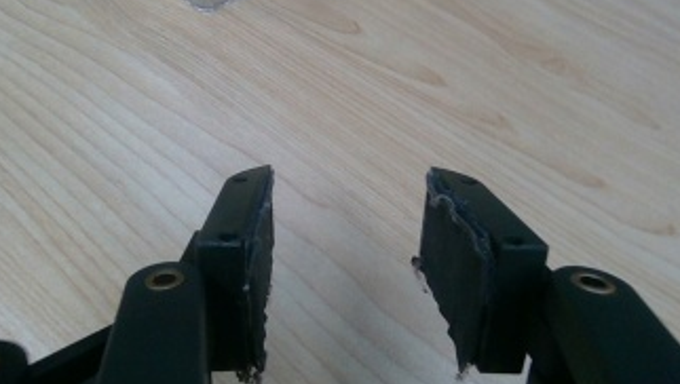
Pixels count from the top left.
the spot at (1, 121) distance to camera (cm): 16.5
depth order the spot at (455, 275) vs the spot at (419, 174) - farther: spot at (419, 174)
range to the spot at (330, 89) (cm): 20.9
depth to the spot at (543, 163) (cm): 21.4
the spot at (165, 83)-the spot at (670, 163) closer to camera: spot at (165, 83)
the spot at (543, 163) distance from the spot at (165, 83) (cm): 17.1
